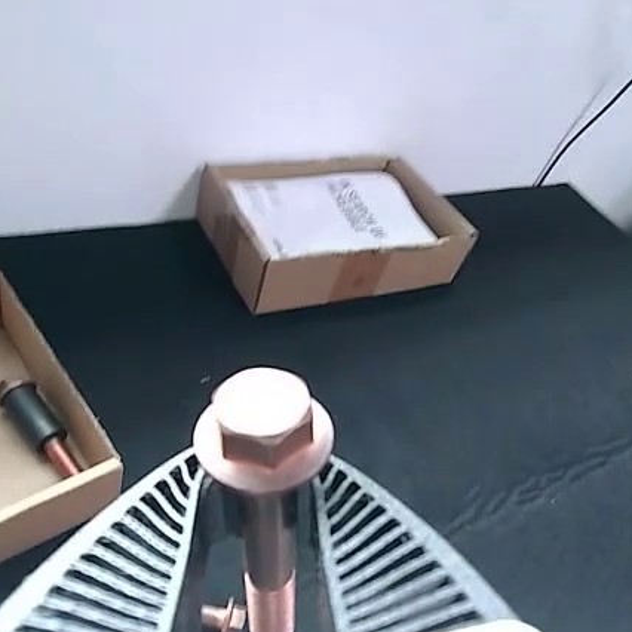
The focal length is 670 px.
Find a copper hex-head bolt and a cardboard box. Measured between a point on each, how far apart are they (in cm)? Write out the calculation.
Copper hex-head bolt: at (263, 438), depth ≈ 10.8 cm
Cardboard box: at (273, 285), depth ≈ 45.6 cm
Gap in the image plane ≈ 5.9 cm
Depth gap = 45.6 - 10.8 = 34.8 cm
Distance = √(gap in the image plane² + depth gap²) = √(5.9² + 34.8²) = 35.3 cm
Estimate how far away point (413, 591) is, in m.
0.089
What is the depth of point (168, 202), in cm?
51.3
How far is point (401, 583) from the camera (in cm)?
9.0
